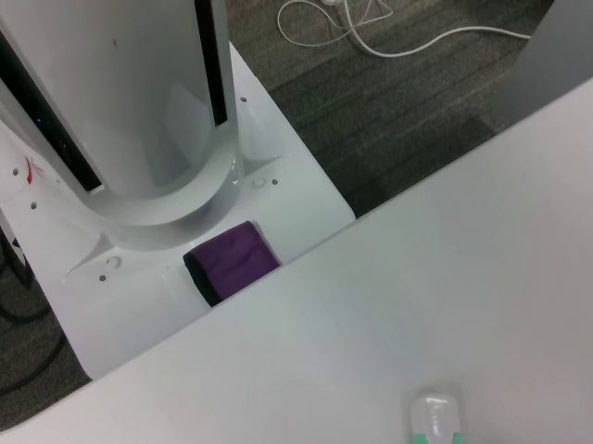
Along the camera's viewing axis, the surface at (244, 70) is 33.4 inches out.
The direct distance between the surface at (132, 202) and the surface at (279, 156) works out to 9.3 inches.
The surface at (169, 143) is at a depth of 22.1 inches.
